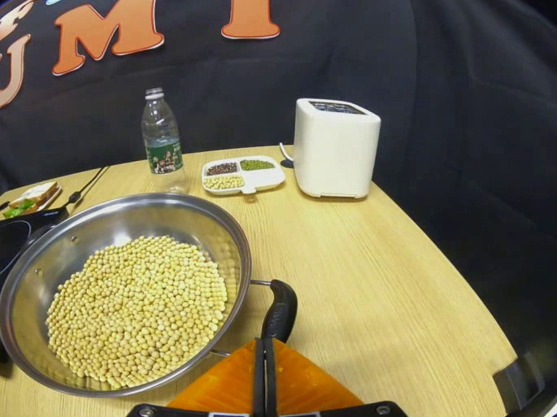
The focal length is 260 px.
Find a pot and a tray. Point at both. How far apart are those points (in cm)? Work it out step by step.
Pot: pixel (128, 301), depth: about 23.3 cm
Tray: pixel (241, 175), depth: about 47.3 cm
Gap across the image: about 22.4 cm
Depth gap = 47.3 - 23.3 = 24.0 cm
Total distance = sqrt(gap across the image^2 + depth gap^2) = sqrt(22.4^2 + 24.0^2) = 32.8 cm
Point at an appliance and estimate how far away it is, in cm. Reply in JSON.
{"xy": [335, 148], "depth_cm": 35.6}
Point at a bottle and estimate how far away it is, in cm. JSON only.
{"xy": [160, 141], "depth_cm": 36.8}
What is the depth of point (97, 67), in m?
0.464
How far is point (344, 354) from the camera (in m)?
0.198
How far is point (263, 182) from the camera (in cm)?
44.6
